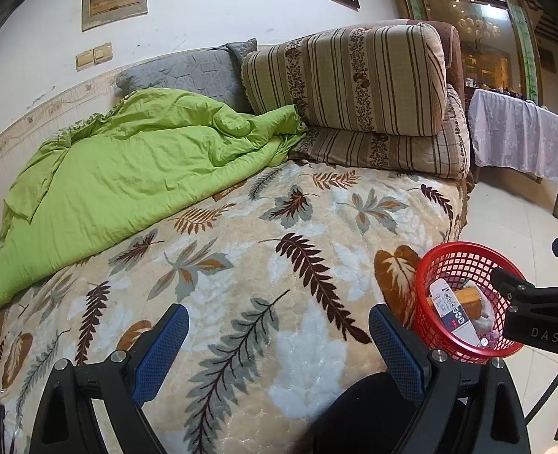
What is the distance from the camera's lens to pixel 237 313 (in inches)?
10.79

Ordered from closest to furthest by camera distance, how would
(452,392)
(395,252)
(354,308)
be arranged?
(452,392) < (354,308) < (395,252)

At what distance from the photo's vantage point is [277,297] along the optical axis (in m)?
0.288

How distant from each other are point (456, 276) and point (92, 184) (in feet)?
2.940

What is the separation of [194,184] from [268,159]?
0.263 m

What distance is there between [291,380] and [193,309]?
166 mm

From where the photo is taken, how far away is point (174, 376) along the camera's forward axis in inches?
7.86

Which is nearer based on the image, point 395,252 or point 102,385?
point 102,385

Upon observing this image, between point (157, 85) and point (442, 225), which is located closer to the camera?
point (442, 225)

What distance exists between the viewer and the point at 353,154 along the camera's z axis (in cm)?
66.5

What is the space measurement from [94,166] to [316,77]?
0.761 m

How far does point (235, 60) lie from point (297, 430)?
1.224 metres

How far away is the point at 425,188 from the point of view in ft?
1.559

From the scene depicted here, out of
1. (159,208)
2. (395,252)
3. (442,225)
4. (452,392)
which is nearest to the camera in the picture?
(452,392)

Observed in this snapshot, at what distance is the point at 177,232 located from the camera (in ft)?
1.630

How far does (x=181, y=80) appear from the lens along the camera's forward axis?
2.480 ft

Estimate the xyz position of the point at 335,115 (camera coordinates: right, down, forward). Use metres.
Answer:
(0.185, -0.374, 0.702)

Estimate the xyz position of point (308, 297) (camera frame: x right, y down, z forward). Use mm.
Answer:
(36, 87, 282)

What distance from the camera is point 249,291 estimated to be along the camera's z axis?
1.002ft

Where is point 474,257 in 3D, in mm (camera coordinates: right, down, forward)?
(323, 45, 284)

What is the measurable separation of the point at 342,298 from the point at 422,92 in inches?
20.69

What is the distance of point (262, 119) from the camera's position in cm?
72.0

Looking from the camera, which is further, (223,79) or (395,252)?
(223,79)
